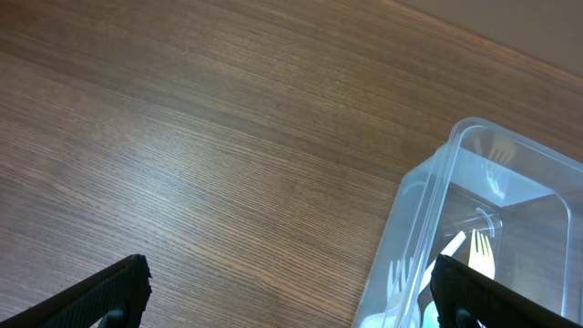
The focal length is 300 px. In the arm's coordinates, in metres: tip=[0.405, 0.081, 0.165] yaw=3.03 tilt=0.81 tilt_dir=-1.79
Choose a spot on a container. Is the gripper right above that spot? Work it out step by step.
Container: pixel (496, 186)
Spot straight below the gripper: (268, 270)
Offset right in the image ≈ 0.207 m
Offset up in the image ≈ 0.074 m
Image right, in the arm's axes = (cos(yaw), sin(yaw)) = (cos(3.03), sin(3.03)) = (-0.994, 0.111)
Image up, in the arm's axes = (-sin(yaw), cos(yaw)) = (-0.111, -0.994)
Move = offset right · image right + offset up · image up = 0.207 · (-0.994, 0.111) + 0.074 · (-0.111, -0.994) = (-0.214, -0.051) m
New position = tip + move = (0.405, 0.081) + (-0.214, -0.051) = (0.191, 0.030) m
Length of the move = √((-0.214)² + (-0.051)²) = 0.220 m
Lined up (within 0.02 m)? 0.220 ≥ 0.02, so no
